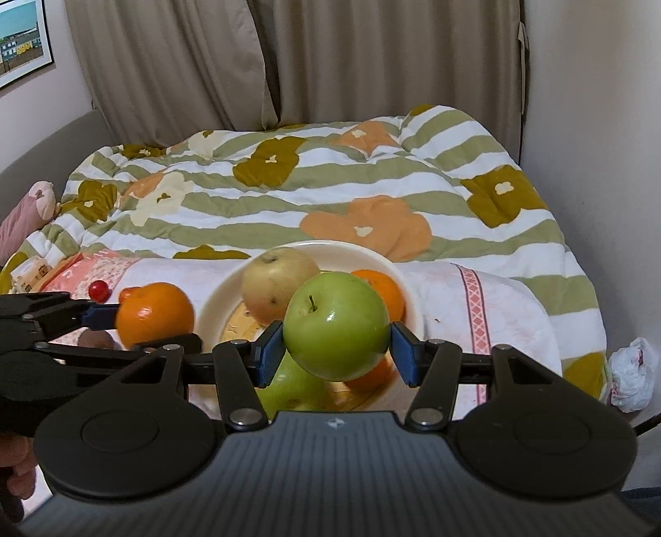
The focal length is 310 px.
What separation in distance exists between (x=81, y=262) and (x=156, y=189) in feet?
2.039

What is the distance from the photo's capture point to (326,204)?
2.440ft

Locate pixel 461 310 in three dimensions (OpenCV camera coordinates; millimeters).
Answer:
(118, 50, 266)

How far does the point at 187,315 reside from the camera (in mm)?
180

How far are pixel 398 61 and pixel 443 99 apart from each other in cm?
24.5

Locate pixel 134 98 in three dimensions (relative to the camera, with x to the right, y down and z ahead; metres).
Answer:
(-1.052, -0.826, 1.217)

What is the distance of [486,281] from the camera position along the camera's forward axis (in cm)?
28.2

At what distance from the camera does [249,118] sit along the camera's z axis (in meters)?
1.153

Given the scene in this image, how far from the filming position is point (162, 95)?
121.4 cm

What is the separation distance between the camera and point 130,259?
41.1cm

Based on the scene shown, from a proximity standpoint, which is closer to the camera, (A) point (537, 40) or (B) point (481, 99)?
(A) point (537, 40)

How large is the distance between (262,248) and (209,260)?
27.0cm

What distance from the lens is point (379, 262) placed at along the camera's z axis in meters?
0.283

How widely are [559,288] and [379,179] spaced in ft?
1.613

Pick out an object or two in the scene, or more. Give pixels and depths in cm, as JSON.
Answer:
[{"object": "green apple", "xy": [337, 326], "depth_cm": 11.8}]

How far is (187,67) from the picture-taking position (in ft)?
3.508

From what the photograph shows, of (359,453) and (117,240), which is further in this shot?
(117,240)

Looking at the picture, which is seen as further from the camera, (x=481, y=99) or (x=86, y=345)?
(x=481, y=99)
